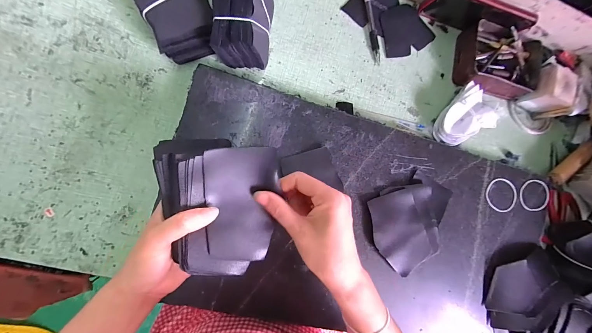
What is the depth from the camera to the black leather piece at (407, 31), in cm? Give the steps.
Edge pixels: (382, 35), (435, 35)
True size across the view ≈ 8.6 cm
Apparent size = 435 - 382 = 53 px
Focal length ≈ 250 px
Depth = focal length · true size / apparent size = 250 · 8.6 / 53 = 40.6 cm
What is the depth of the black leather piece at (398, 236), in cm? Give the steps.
Edge pixels: (391, 188), (406, 276)
True size across the view ≈ 12.8 cm
Apparent size = √((406 - 391)² + (276 - 188)²) = 89 px
Depth = focal length · true size / apparent size = 250 · 12.8 / 89 = 36.0 cm
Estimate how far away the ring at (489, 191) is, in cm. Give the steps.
Edge pixels: (501, 177), (501, 212)
True size across the view ≈ 5.6 cm
Apparent size = 212 - 177 = 35 px
Depth = focal length · true size / apparent size = 250 · 5.6 / 35 = 40.0 cm
